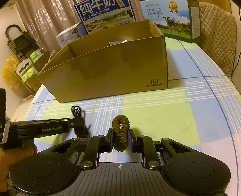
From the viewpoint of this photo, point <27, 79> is 36.6in away.
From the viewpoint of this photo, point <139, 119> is 8.7in away.
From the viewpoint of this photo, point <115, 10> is 13.7in away.
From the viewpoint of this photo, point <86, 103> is 11.9in away.
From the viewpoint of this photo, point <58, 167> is 1.9in away.
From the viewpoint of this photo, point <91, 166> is 2.2in away.
